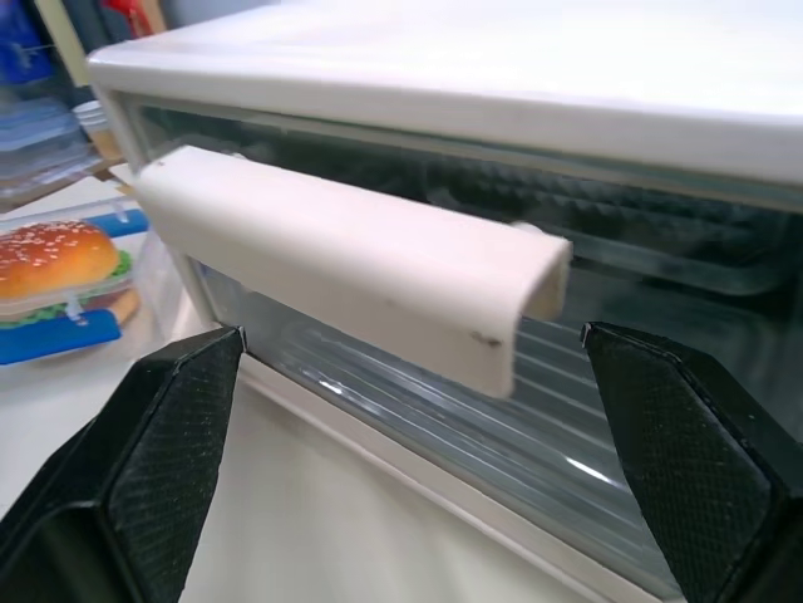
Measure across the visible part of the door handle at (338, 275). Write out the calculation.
Actual size ≈ 3.4 cm
Endpoints: (326, 324), (360, 188)
Size in the image = sqrt((360 - 326)^2 + (324 - 188)^2) = 140 px
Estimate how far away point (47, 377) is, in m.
0.349
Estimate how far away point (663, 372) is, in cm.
7.5
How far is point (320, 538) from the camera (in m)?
0.224
